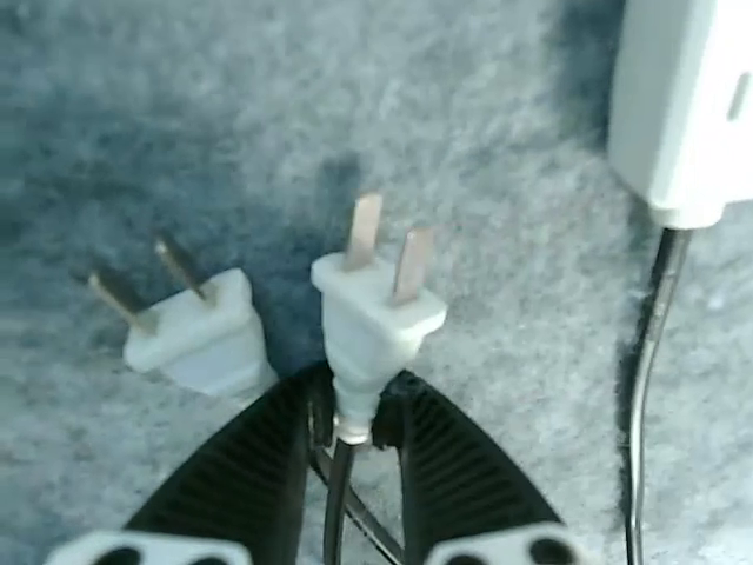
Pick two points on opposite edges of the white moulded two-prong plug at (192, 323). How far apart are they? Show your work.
Physical size ≈ 2.6 cm
Endpoints: (123, 356), (251, 297)
Apparent size = √((251 - 123)² + (356 - 297)²) = 141 px
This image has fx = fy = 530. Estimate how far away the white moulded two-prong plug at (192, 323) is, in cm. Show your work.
Depth = focal length × physical size / apparent size = 530 × 2.6 / 141 = 9.8 cm
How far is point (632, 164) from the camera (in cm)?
8.9
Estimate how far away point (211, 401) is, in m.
0.12
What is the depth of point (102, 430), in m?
0.12
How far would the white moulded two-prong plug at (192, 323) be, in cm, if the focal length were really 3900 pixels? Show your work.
Depth = focal length × physical size / apparent size = 3900 × 2.6 / 141 = 71.9 cm
